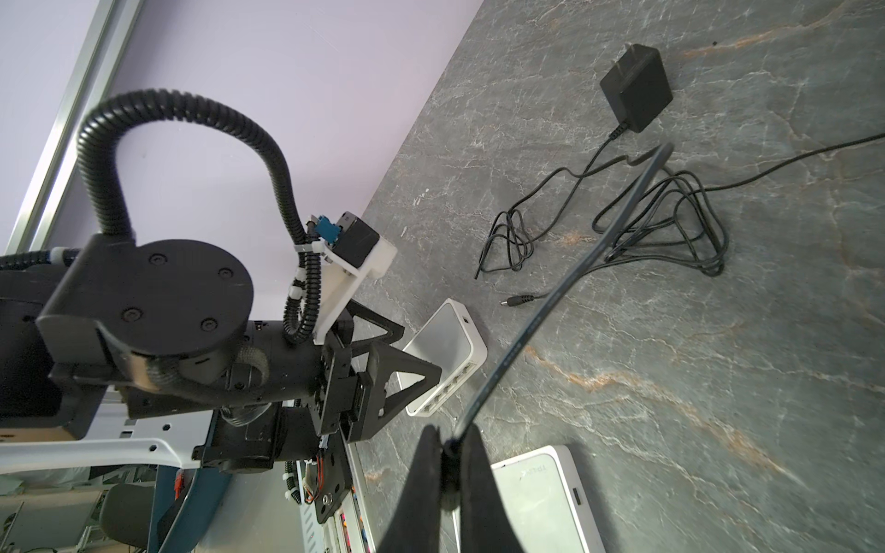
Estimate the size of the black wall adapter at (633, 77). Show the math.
Actual span ~ 5.6 cm
Edge pixels: (623, 53), (651, 121)
Span in the image = sqrt((651 - 623)**2 + (121 - 53)**2) = 74 px
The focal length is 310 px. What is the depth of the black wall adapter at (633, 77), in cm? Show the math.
Distance = focal length * actual span / span in the image = 310 * 5.6 / 74 = 23.5 cm
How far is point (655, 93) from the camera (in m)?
0.243
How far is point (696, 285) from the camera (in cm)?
20.3
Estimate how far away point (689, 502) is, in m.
0.174
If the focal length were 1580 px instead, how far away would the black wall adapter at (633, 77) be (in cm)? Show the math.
Distance = focal length * actual span / span in the image = 1580 * 5.6 / 74 = 119.6 cm
